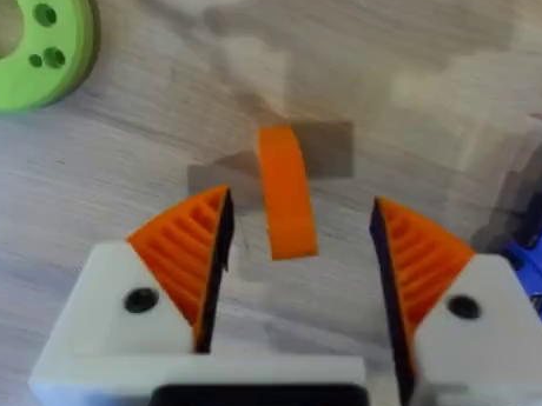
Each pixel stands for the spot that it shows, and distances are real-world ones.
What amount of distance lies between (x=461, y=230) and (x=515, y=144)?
2.46 inches

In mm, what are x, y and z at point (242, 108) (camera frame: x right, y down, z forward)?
(-16, -53, 243)

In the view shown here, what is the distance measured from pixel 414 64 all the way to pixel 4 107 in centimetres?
21.5

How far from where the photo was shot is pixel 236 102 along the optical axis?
0.792 feet

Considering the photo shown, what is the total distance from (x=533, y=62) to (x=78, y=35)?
0.803 ft

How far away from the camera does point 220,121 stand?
24.4 cm

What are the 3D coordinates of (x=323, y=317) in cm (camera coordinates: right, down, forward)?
(3.5, 7.7, 29.0)

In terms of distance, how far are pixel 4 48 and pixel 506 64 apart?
0.270 m

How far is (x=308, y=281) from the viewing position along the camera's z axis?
0.920 feet

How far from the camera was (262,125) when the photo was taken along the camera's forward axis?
0.246 m

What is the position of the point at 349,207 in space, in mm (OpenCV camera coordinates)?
(49, 3, 265)

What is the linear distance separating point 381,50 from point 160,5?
119mm

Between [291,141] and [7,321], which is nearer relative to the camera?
[291,141]

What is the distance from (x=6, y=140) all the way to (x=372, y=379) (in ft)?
0.915

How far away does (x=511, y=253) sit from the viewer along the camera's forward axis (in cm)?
25.2

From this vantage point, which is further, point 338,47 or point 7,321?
point 7,321

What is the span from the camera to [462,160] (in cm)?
25.7

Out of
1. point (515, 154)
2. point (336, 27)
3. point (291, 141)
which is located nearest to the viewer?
point (291, 141)

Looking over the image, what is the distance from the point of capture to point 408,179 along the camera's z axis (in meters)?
0.260

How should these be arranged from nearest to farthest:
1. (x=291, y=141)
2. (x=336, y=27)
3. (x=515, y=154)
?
1. (x=291, y=141)
2. (x=336, y=27)
3. (x=515, y=154)

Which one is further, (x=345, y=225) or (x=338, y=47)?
(x=345, y=225)

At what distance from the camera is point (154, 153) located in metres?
0.249

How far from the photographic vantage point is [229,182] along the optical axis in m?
0.256
